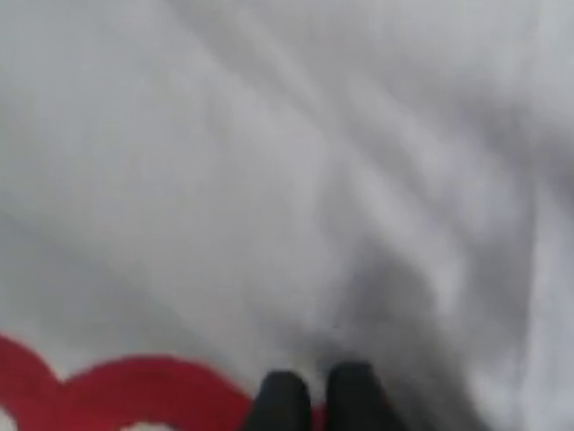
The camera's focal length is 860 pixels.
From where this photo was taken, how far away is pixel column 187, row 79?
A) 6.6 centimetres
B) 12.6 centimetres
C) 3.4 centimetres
B
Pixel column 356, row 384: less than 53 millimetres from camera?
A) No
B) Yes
A
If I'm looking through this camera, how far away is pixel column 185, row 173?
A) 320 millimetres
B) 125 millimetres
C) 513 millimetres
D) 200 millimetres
B
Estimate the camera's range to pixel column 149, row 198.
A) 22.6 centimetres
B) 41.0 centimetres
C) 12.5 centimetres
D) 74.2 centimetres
C
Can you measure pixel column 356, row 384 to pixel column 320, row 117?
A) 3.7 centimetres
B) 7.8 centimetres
A
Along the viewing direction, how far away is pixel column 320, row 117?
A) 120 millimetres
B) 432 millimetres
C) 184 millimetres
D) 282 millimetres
A
